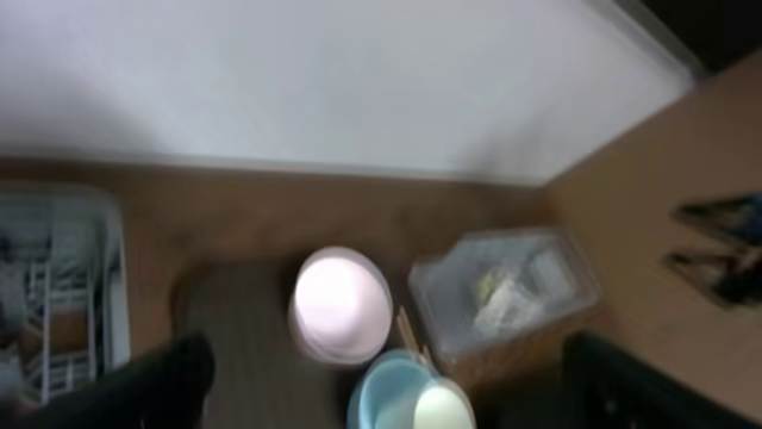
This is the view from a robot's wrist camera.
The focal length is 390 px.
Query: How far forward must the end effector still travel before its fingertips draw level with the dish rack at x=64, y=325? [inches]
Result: The dish rack at x=64, y=325 is 6.5 inches ahead.
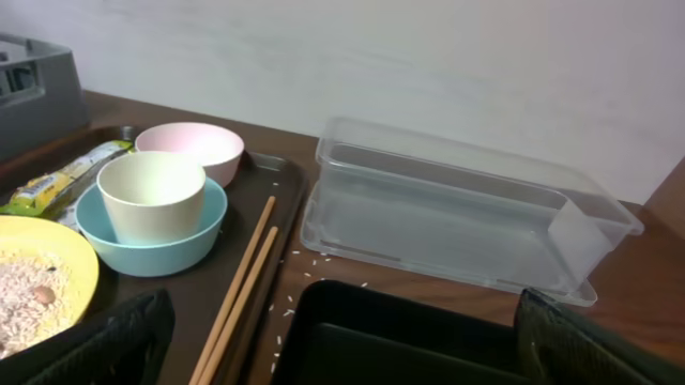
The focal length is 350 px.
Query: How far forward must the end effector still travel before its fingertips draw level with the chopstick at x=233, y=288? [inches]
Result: The chopstick at x=233, y=288 is 6.4 inches ahead.
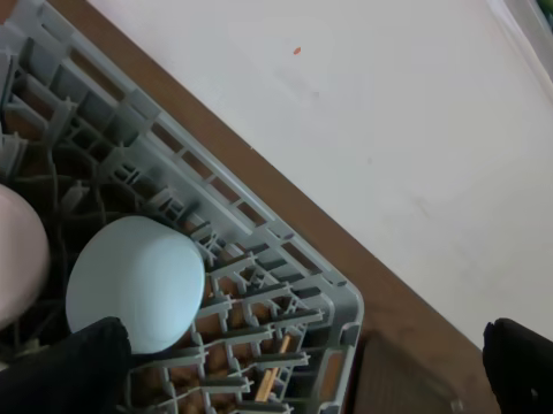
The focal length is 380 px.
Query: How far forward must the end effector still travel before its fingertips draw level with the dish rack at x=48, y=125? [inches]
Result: The dish rack at x=48, y=125 is 10.8 inches ahead.
